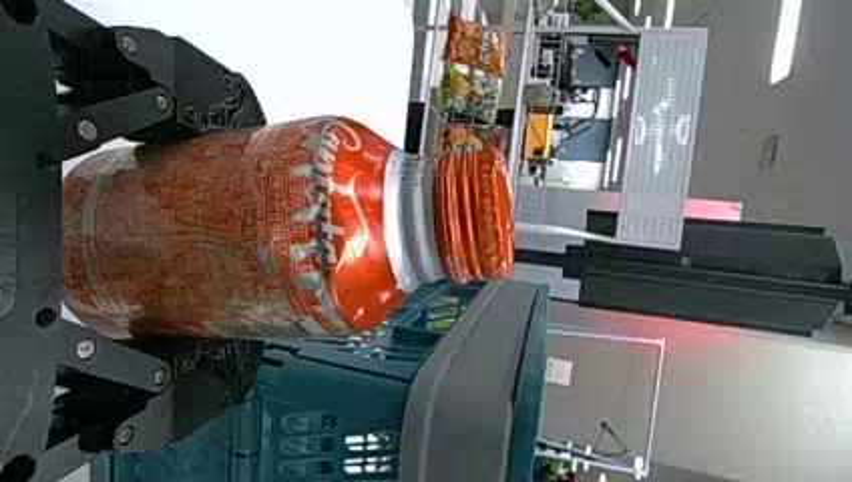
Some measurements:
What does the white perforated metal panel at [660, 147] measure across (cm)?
approx. 18.4 centimetres

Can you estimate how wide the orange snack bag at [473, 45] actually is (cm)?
approx. 13.8 centimetres

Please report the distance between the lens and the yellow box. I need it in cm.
approx. 730.9 centimetres

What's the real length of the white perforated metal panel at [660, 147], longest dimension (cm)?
approx. 67.6 centimetres

